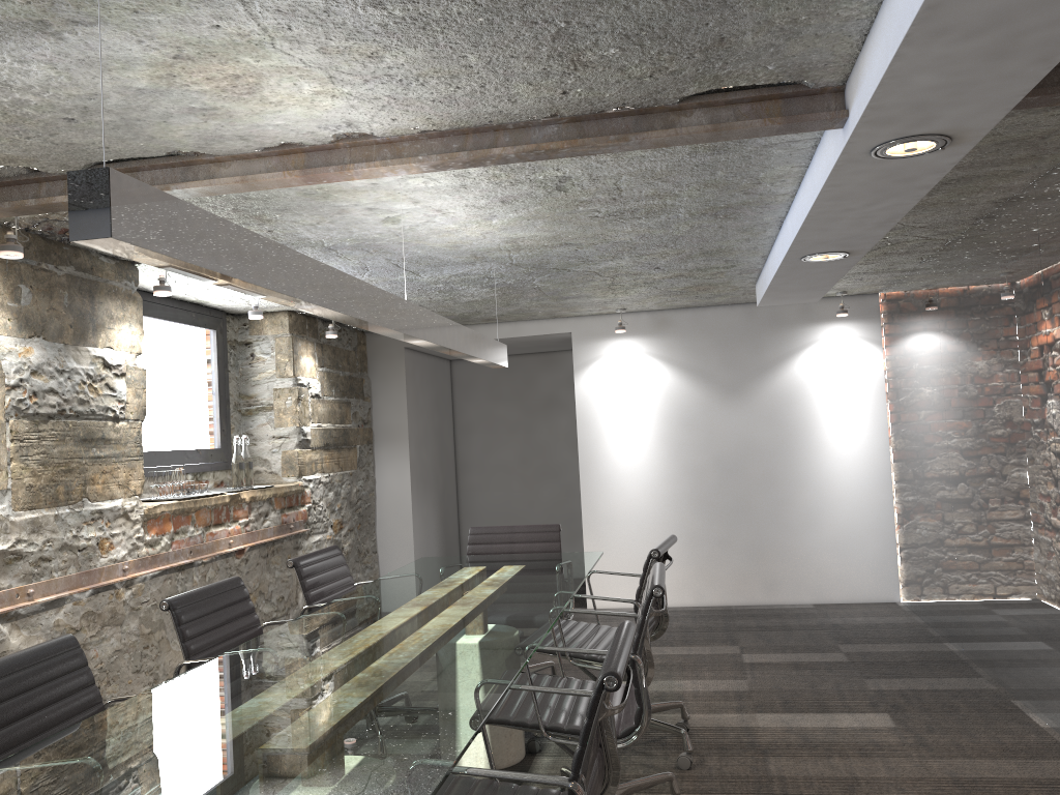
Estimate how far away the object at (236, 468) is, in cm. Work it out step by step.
Edge pixels: (238, 434), (239, 487)
Actual size ~ 29.4 cm
Size in the image = sqrt((239 - 238)**2 + (487 - 434)**2) = 53 px
Focal length ~ 920 px
Depth = focal length * actual size / size in the image = 920 * 29.4 / 53 = 510.3 cm
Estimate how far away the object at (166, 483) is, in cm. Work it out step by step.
Edge pixels: (144, 485), (187, 485)
Actual size ~ 21.0 cm
Size in the image = 187 - 144 = 43 px
Depth = focal length * actual size / size in the image = 920 * 21.0 / 43 = 449.3 cm
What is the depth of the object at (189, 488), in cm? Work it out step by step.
Edge pixels: (175, 489), (208, 486)
Actual size ~ 16.7 cm
Size in the image = sqrt((208 - 175)**2 + (489 - 486)**2) = 33 px
Depth = focal length * actual size / size in the image = 920 * 16.7 / 33 = 465.6 cm
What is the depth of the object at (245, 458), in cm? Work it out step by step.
Edge pixels: (246, 434), (245, 487)
Actual size ~ 29.9 cm
Size in the image = sqrt((246 - 245)**2 + (487 - 434)**2) = 53 px
Depth = focal length * actual size / size in the image = 920 * 29.9 / 53 = 519.0 cm
